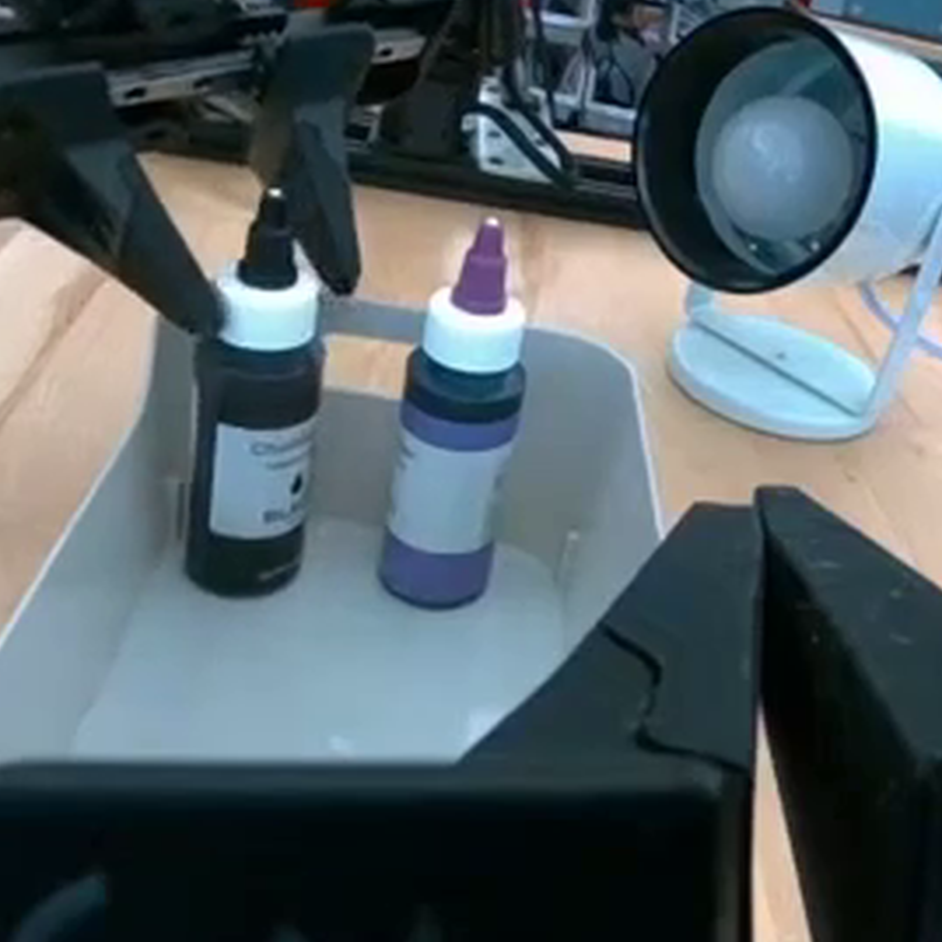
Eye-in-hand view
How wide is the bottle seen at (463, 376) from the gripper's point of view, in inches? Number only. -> 1.2
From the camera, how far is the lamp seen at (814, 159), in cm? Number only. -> 45.4
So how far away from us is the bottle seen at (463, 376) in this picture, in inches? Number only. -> 12.2
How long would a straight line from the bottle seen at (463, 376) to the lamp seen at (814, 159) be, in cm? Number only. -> 20.2
